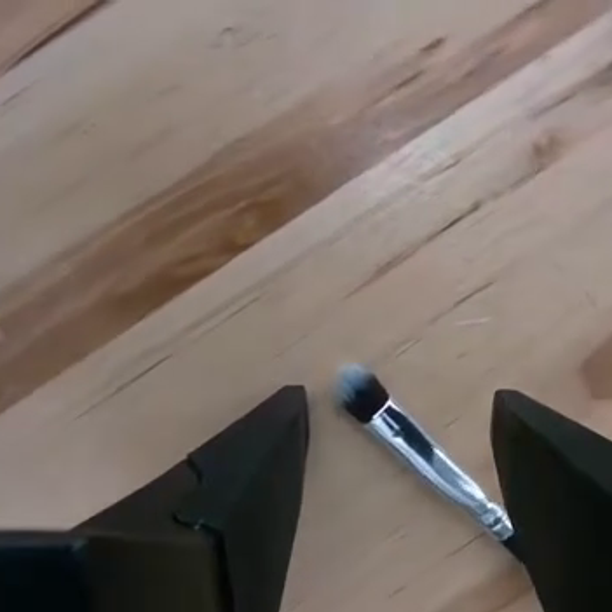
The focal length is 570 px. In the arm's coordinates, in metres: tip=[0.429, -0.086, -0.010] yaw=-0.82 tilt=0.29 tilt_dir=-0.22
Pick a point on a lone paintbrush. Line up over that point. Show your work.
Lone paintbrush: at (422, 452)
Where the gripper would land: (386, 406)
Offset right in the image ≈ 0.008 m
Offset up in the image ≈ -0.010 m
Image right, in the arm's axes = (cos(yaw), sin(yaw)) = (cos(-0.82), sin(-0.82)) = (0.682, -0.731)
Image up, in the arm's axes = (-sin(yaw), cos(yaw)) = (0.731, 0.682)
Move = offset right × image right + offset up × image up = 0.008 × (0.682, -0.731) + (-0.010) × (0.731, 0.682) = (-0.002, -0.013) m
New position = tip + move = (0.429, -0.086) + (-0.002, -0.013) = (0.427, -0.099) m
Length of the move = √((-0.002)² + (-0.013)²) = 0.013 m
Lined up already (within 0.02 m)? 0.013 < 0.02, so yes
